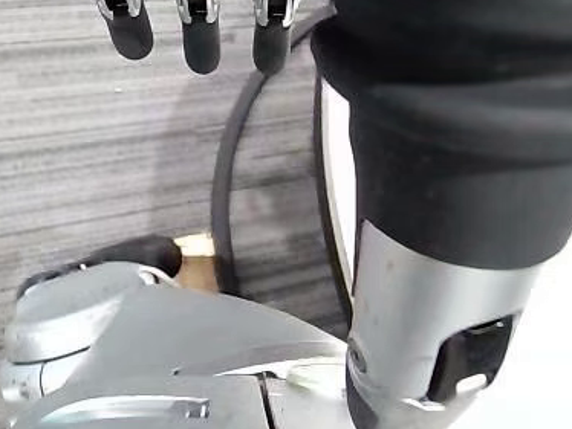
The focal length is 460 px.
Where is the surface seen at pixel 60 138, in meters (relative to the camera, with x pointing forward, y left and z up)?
(0.555, 0.283, 0.096)

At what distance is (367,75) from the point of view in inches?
2.34

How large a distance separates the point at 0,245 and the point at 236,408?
49.9 centimetres

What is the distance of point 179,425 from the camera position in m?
0.124

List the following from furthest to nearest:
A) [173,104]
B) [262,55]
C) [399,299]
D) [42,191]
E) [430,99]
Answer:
[173,104] → [42,191] → [262,55] → [399,299] → [430,99]

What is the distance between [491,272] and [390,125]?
2.7 cm

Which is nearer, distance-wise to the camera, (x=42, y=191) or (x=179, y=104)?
(x=42, y=191)

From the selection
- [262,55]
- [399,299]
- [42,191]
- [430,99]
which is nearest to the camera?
[430,99]

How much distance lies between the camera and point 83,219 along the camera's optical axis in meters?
0.549

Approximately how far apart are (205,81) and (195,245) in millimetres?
228

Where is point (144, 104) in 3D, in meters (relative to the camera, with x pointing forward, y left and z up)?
(0.594, 0.188, 0.147)

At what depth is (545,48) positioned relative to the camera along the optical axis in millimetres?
50

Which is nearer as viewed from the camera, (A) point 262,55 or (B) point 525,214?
(B) point 525,214

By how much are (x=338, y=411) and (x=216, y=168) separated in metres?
0.502

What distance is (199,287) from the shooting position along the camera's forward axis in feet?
1.891

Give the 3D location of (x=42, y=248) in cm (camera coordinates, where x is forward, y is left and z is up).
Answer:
(53.0, 28.8, -4.0)

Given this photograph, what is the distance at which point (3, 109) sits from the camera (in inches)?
21.26

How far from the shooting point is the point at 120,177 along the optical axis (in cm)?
57.0

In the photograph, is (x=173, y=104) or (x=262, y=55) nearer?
(x=262, y=55)

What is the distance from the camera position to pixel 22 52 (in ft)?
1.826

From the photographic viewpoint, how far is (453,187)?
0.063 m

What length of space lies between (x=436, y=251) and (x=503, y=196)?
0.012m
